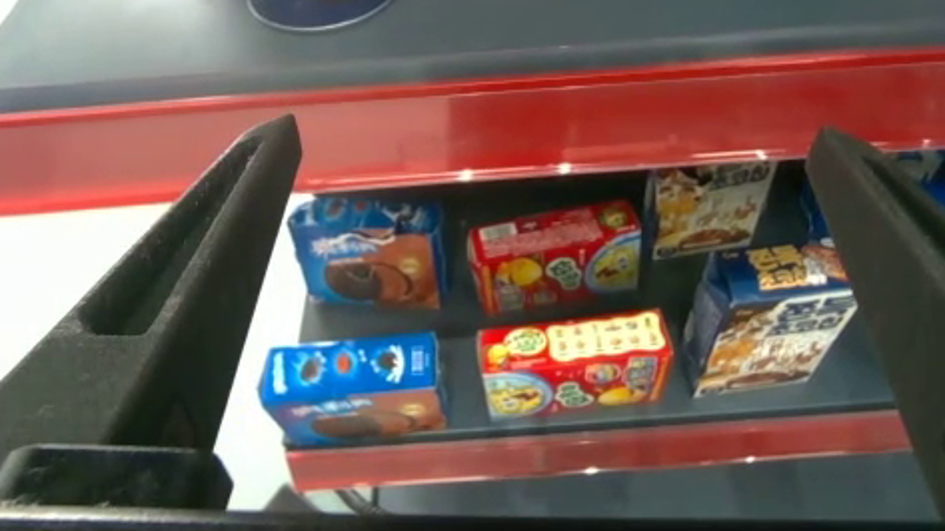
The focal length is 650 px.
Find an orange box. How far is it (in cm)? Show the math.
Location: (578, 364)
Edge pixels: (483, 375), (671, 353)
Apparent size = √((671 - 483)² + (375 - 353)²) = 189 px
Real size ≈ 14.6 cm
Depth = focal length · real size / apparent size = 650 · 14.6 / 189 = 50.2 cm
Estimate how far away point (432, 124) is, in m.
0.240
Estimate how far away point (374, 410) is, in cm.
50.0
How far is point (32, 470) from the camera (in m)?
0.062
